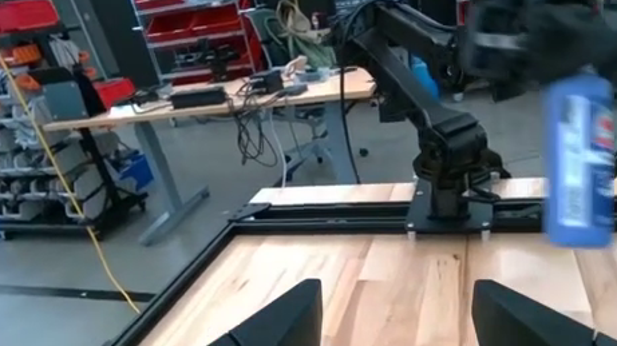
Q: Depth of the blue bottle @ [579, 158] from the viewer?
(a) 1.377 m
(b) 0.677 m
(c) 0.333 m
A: (c)
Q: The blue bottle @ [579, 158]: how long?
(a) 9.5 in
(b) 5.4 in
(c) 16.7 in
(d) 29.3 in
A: (b)
